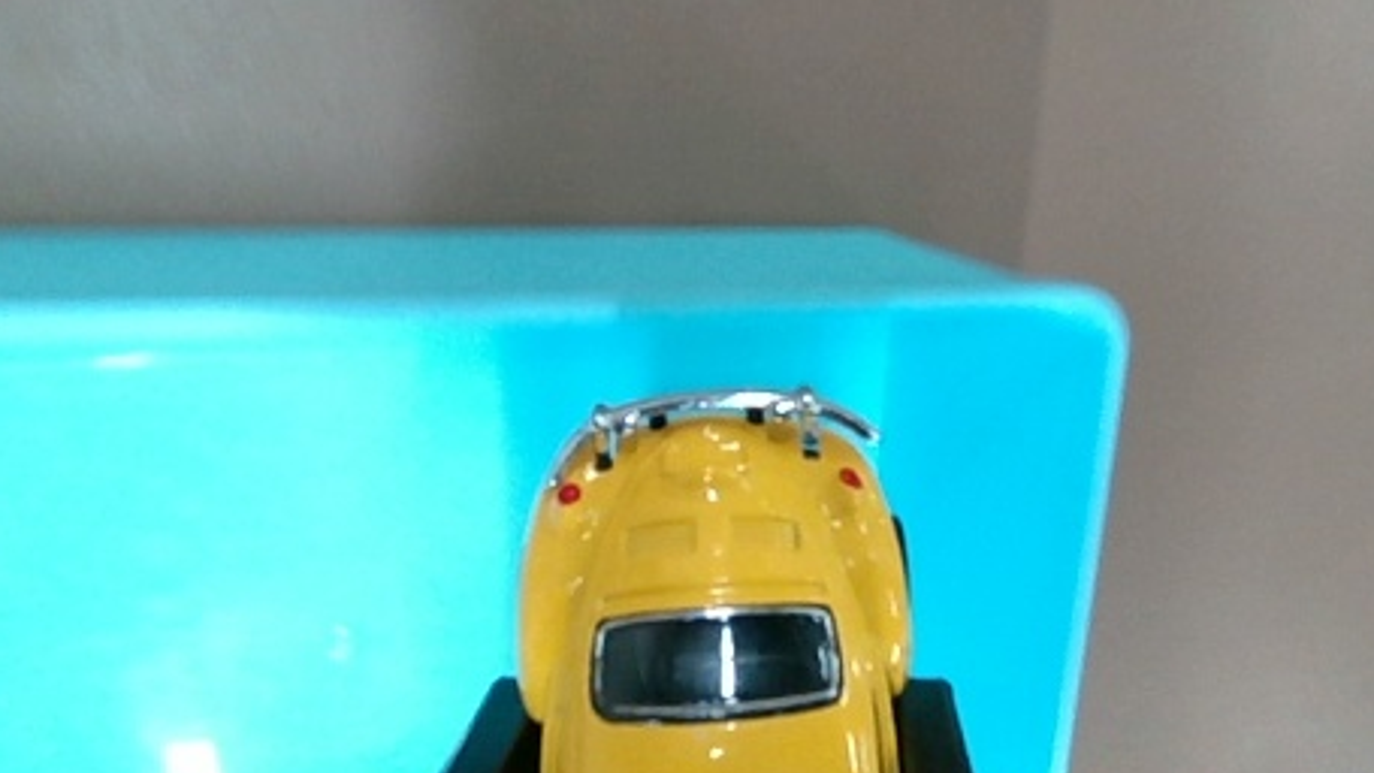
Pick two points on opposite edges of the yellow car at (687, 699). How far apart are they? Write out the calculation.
Real span: about 4.4 cm
Opposite edges: (523, 699), (892, 699)
Apparent span = 892 - 523 = 369 px
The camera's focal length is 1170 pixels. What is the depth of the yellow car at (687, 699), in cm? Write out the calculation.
Distance = focal length * real span / apparent span = 1170 * 4.4 / 369 = 14.0 cm
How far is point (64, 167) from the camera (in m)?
0.259
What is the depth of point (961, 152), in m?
0.327
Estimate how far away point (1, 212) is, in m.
0.257
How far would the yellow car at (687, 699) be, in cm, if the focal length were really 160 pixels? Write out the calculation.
Distance = focal length * real span / apparent span = 160 * 4.4 / 369 = 1.9 cm
